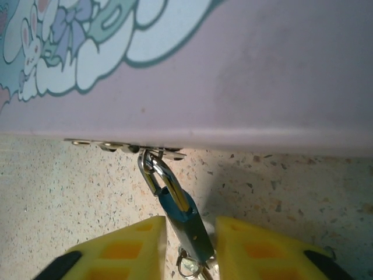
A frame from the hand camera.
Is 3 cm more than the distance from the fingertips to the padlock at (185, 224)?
Yes
